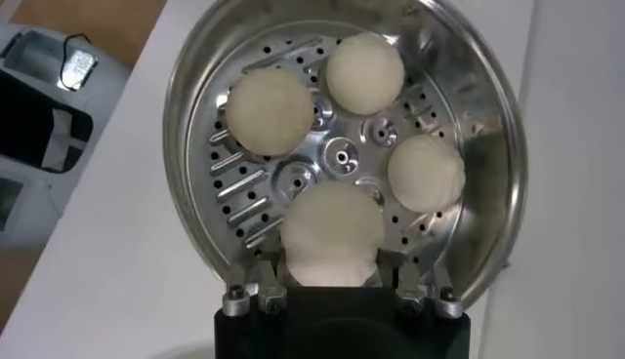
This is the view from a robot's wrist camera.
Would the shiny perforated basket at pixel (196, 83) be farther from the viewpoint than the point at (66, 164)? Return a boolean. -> false
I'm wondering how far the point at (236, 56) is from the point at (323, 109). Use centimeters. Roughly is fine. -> Around 9 cm, point to point.
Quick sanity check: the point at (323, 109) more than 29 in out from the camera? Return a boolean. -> false
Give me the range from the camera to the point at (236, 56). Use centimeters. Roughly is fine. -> 29 cm from the camera.
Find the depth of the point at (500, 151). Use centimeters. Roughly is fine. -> It's 29 cm away.
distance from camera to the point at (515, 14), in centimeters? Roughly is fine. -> It's about 63 cm away.
